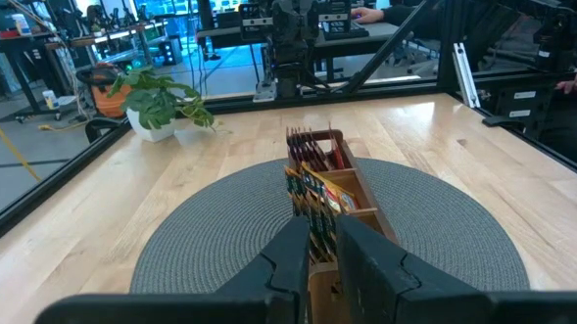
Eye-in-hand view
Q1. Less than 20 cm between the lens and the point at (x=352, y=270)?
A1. Yes

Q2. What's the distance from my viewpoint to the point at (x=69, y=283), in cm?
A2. It's 31.0 cm away.

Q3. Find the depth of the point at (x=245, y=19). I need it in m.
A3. It's 0.521 m away.

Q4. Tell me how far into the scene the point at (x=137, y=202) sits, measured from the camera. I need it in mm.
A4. Depth: 434 mm.

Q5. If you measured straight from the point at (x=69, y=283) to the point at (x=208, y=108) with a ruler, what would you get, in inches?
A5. Approximately 20.4 in.

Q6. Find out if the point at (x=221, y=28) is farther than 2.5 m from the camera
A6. No

